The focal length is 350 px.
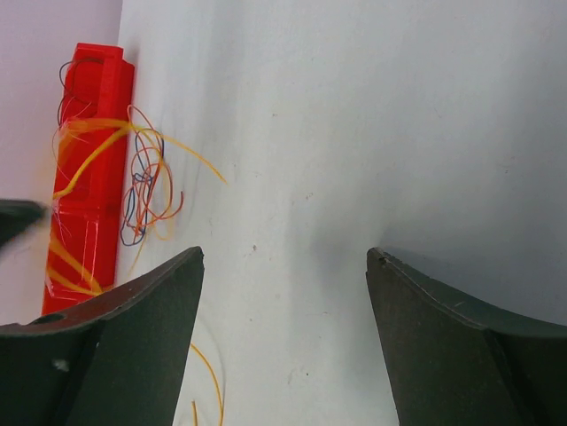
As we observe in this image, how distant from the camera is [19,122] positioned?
63.0cm

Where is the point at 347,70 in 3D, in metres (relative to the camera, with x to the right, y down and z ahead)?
(0.030, -0.073, 0.174)

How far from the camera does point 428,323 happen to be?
0.086 metres

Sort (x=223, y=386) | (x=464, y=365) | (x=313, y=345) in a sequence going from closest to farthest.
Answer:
(x=464, y=365) → (x=313, y=345) → (x=223, y=386)

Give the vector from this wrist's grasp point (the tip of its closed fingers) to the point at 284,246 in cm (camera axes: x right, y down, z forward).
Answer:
(0.0, 0.1, 5.2)

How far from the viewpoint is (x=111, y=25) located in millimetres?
698

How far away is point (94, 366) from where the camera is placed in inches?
2.60

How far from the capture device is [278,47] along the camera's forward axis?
0.225 m

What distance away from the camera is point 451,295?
9.1 cm

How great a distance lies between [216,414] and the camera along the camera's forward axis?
0.809 ft

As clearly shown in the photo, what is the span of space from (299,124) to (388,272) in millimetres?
112

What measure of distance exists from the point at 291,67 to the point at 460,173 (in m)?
0.131

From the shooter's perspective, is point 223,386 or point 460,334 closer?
point 460,334

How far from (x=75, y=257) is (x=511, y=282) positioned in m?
0.677

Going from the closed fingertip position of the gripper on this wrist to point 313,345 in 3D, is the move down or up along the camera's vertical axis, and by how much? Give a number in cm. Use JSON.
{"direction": "down", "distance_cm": 4.9}

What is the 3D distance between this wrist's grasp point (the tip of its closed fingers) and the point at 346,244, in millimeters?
33

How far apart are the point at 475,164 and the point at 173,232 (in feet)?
0.950

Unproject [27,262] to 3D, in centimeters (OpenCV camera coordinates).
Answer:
(-50.4, 9.0, 66.2)

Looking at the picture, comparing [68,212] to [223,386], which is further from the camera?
[68,212]

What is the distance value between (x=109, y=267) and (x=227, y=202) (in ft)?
1.142

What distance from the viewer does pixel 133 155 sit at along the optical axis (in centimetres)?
49.5

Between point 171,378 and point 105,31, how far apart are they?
79.4 centimetres

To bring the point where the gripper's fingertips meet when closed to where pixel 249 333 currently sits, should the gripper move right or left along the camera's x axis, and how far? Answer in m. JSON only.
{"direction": "left", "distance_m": 0.023}

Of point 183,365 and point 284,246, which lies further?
point 284,246

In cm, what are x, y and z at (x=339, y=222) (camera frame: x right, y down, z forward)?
(2.5, 0.3, 16.9)

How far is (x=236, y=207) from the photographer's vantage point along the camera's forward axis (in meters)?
0.249

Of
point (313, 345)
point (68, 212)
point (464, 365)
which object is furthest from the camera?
point (68, 212)
